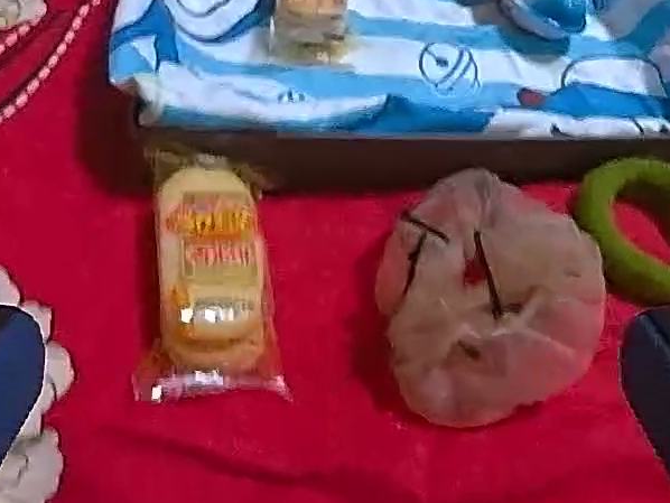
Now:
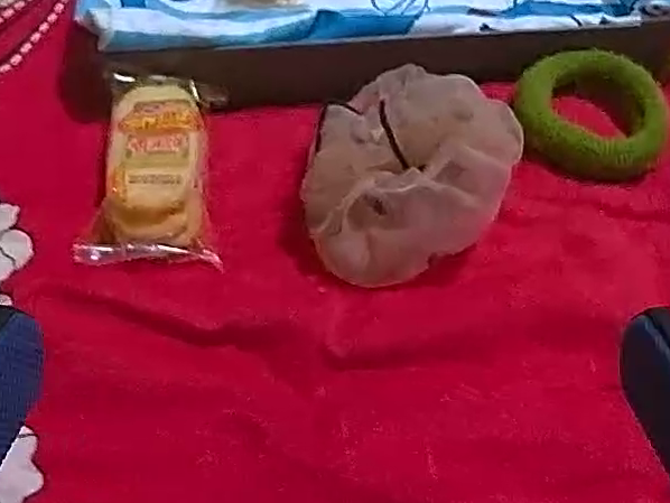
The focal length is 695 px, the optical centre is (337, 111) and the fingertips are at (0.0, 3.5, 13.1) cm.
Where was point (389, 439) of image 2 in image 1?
out of view
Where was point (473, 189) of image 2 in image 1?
[570, 342]
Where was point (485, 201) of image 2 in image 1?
[580, 353]
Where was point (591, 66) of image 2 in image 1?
[648, 178]
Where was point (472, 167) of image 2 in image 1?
[572, 319]
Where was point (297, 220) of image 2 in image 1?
[374, 350]
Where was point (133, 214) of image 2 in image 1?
[198, 342]
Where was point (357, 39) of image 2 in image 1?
[427, 136]
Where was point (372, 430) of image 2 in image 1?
out of view
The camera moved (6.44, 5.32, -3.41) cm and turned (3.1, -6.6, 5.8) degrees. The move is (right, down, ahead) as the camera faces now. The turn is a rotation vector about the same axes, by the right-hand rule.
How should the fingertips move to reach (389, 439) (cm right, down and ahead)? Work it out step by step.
In image 1: out of view, so can't triangulate
Estimated depth ≈ 19.8 cm
Right of the camera ≈ 1.6 cm
Down from the camera ≈ 10.2 cm
Offset = (right, down, depth) - fingertips = (1.6, 10.2, 19.8) - (0.0, 3.5, 13.1) = (1.6, 6.7, 6.7) cm
Is that point where the fingertips would close? no
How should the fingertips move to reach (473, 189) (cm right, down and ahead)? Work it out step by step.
In image 1: (570, 342)
Lens distortion: too large to triangulate
Estimated depth ≈ 24.1 cm
Right of the camera = (x - centre x) · depth / focal length = (473 - 337) · 24.1 / 695 = 4.7 cm
Down from the camera = (y - centre y) · depth / focal length = (189 - 111) · 24.1 / 695 = 2.7 cm
Offset = (right, down, depth) - fingertips = (4.7, 2.7, 24.1) - (0.0, 3.5, 13.1) = (4.7, -0.8, 11.0) cm
Is that point where the fingertips would close? no
